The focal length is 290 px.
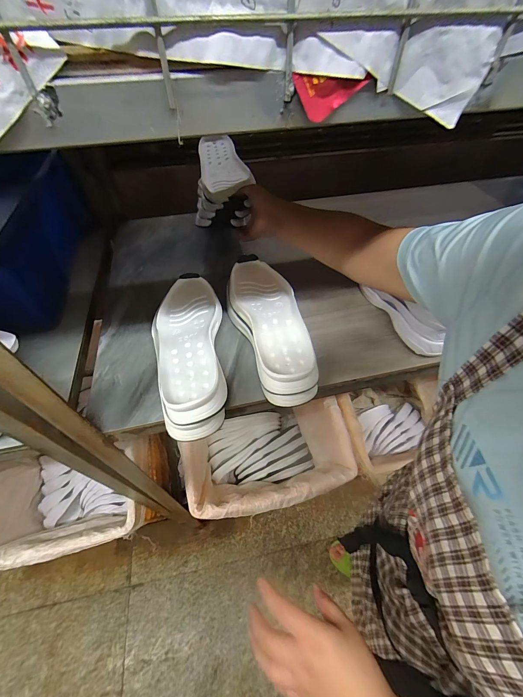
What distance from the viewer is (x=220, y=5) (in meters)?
0.139

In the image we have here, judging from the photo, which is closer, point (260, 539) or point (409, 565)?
point (409, 565)

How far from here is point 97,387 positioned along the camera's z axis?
18.74 inches

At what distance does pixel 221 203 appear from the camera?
585 millimetres

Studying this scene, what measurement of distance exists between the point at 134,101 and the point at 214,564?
1.353 m

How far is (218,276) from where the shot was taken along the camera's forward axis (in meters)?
0.669

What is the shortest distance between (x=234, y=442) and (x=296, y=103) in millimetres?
1069

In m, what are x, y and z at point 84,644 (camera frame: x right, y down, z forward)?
(-0.595, 0.996, 0.978)

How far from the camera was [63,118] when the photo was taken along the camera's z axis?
159 millimetres

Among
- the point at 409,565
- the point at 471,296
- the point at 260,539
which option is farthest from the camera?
the point at 260,539

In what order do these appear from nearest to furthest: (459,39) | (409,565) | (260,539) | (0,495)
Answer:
(459,39), (409,565), (0,495), (260,539)

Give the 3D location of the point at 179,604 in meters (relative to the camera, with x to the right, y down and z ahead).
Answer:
(-0.292, 0.915, 1.039)

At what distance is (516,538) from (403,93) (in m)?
0.301

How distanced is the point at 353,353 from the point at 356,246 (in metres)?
0.191

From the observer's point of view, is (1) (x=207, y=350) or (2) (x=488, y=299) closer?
(2) (x=488, y=299)

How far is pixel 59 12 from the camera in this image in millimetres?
133

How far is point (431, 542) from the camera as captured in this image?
23.6cm

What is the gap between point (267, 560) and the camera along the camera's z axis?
3.649ft

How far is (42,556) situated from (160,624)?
0.569 meters

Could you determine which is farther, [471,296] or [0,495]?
[0,495]

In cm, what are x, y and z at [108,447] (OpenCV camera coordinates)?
(-24.1, 15.6, 45.8)

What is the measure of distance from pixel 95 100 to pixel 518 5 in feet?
0.795

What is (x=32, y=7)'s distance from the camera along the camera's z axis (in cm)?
13.1
